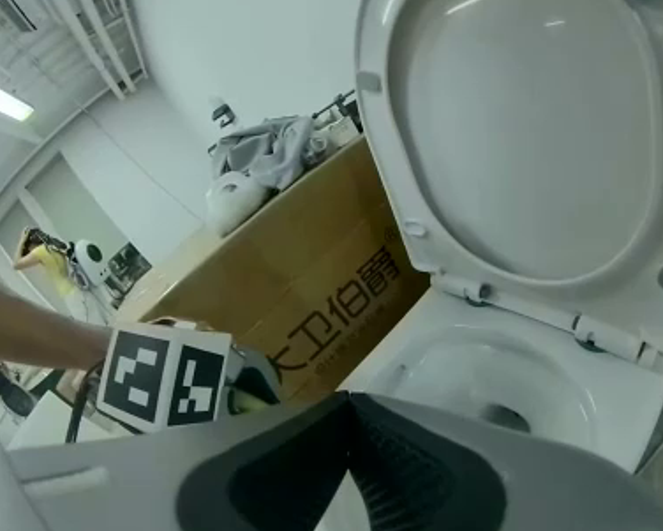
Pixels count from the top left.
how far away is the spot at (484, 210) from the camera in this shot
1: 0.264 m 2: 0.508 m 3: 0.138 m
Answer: 1
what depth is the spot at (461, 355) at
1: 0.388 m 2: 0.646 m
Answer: 1
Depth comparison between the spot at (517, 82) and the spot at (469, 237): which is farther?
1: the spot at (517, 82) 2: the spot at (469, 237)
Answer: 2
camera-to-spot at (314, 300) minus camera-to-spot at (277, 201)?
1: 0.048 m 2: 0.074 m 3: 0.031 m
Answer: 2
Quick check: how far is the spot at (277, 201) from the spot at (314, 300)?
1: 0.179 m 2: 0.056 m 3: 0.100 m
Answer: 1
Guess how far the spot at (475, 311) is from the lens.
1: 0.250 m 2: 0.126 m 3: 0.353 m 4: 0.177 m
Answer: 3
